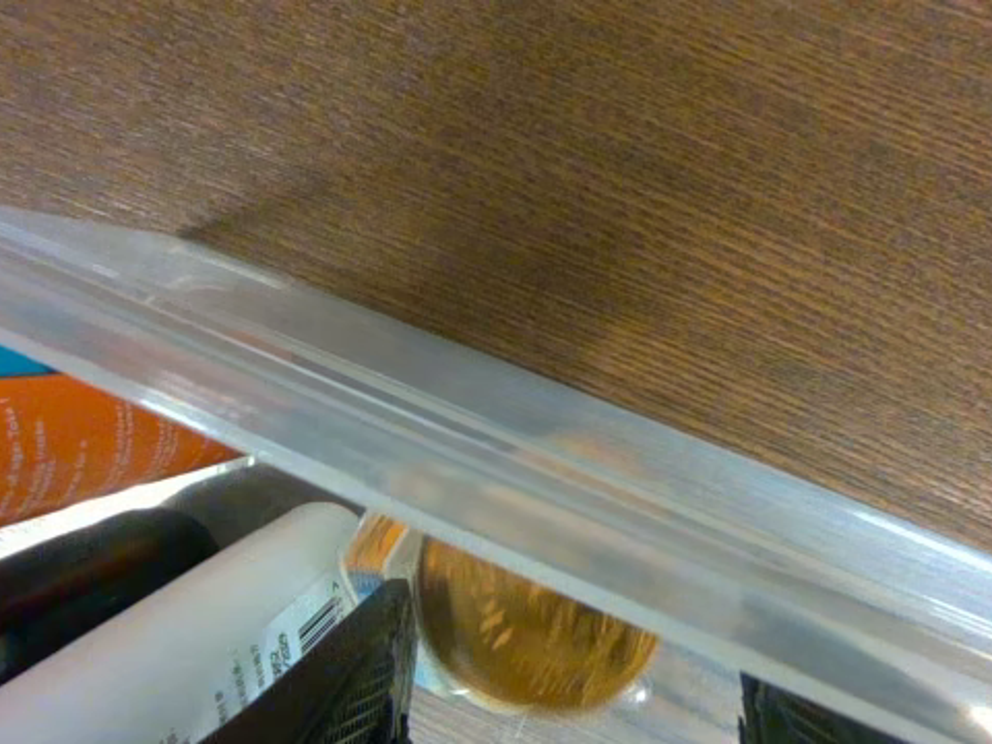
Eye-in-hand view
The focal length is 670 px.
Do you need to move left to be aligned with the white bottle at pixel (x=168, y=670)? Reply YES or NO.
YES.
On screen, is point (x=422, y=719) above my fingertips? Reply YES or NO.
NO.
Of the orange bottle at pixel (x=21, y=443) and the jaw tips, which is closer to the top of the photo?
The orange bottle at pixel (x=21, y=443).
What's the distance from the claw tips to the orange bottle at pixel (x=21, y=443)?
Approximately 7.4 cm.
